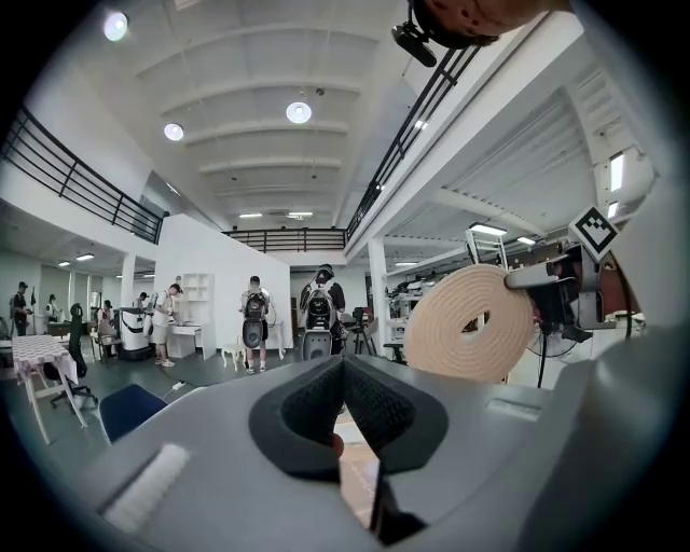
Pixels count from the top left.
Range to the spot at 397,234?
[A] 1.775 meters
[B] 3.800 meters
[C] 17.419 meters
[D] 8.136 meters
B
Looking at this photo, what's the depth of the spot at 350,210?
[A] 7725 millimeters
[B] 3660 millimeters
A
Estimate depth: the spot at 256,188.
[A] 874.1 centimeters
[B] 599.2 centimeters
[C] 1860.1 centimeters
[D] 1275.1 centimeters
B
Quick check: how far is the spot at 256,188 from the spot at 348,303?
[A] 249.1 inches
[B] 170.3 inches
A
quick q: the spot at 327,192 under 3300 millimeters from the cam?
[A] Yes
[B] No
B
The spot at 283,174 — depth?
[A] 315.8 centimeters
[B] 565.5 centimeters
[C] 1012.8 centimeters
B
